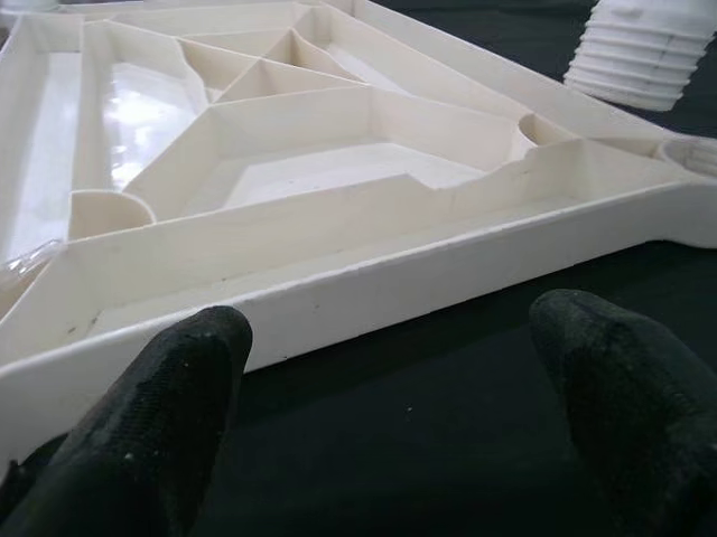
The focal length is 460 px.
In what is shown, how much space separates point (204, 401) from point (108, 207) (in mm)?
141

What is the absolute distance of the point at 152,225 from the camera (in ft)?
0.545

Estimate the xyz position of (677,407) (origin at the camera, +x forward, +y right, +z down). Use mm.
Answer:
(61, 42, 19)

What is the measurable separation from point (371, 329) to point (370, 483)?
5.5cm

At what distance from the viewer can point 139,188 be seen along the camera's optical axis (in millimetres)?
200

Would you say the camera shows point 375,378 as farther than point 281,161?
No

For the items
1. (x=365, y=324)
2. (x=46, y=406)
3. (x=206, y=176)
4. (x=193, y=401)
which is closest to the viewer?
(x=193, y=401)

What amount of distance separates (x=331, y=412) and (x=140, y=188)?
130mm

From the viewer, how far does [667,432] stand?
0.061 meters

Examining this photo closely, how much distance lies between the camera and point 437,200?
0.216m

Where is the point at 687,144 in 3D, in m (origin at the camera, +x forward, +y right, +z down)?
(0.241, 0.171, -0.065)

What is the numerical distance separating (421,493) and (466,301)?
0.082 meters

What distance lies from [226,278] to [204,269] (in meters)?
0.010

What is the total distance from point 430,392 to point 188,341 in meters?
0.104

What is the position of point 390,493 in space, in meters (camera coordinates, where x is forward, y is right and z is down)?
(0.136, 0.008, 0.067)

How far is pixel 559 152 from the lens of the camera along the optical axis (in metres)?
0.237

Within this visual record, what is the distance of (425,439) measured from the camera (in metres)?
0.148

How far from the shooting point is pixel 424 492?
136 mm

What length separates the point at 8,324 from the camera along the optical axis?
133 mm

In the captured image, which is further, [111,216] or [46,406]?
[111,216]

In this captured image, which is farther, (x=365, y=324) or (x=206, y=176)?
(x=206, y=176)

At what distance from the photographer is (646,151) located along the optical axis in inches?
9.44

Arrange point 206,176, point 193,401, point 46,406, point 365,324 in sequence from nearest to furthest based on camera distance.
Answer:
point 193,401 < point 46,406 < point 365,324 < point 206,176
